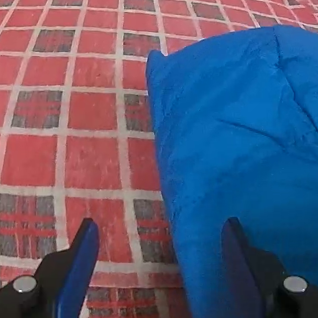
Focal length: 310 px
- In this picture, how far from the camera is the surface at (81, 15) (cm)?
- 33.4 cm
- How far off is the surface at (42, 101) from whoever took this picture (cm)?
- 24.6 cm
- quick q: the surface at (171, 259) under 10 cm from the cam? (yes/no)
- No
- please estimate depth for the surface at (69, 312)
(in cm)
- 7.6 cm
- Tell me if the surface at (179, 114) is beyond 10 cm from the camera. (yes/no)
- Yes
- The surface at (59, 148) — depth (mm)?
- 222 mm
